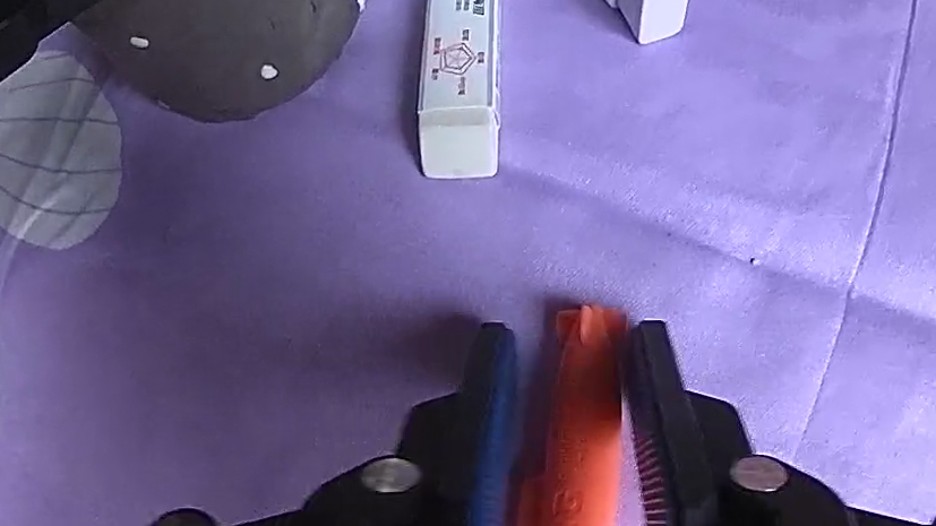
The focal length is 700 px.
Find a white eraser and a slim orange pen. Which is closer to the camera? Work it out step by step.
White eraser: at (458, 80), depth ≈ 14.1 cm
Slim orange pen: at (572, 505), depth ≈ 11.0 cm
Compare the depths: 11.0 < 14.1
Answer: slim orange pen
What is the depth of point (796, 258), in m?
0.133
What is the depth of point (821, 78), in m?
0.148
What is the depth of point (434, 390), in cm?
12.8
